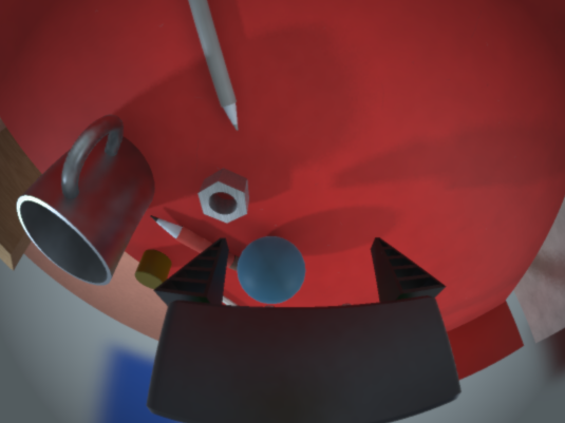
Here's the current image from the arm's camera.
(1) Which of the two, the mug seen at (91, 207) or the nut seen at (220, 204), is further from the camera?
Solution: nut
(2) Which of the two, the cylinder seen at (153, 268) or the ball seen at (270, 270), is further from the camera?
Solution: cylinder
(3) Which of the two, the pen seen at (208, 38) or the marker seen at (192, 239), is further from the camera?
Solution: marker
(4) Which of the two, the point at (265, 61) or the point at (378, 203), is further from the camera?
Solution: point at (378, 203)
(5) Which of the two, the point at (165, 202) or the point at (297, 6), is further from the camera?
Solution: point at (165, 202)
(6) Which of the two, the point at (336, 242) or the point at (340, 183), is further from the camera?
Solution: point at (336, 242)
